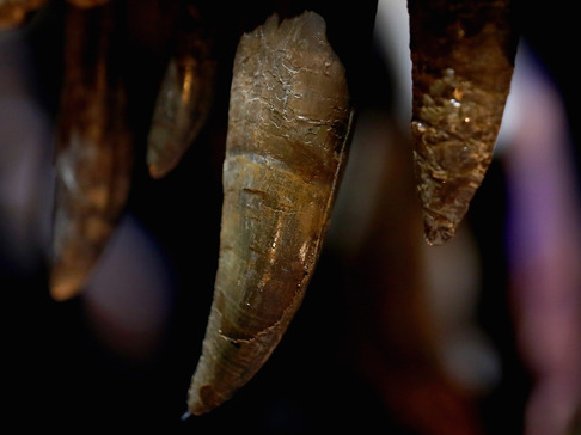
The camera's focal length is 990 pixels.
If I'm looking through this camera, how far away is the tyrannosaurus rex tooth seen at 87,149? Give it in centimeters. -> 40.7
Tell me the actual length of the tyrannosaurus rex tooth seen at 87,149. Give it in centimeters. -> 12.0
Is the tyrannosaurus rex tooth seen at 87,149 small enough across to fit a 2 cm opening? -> No.
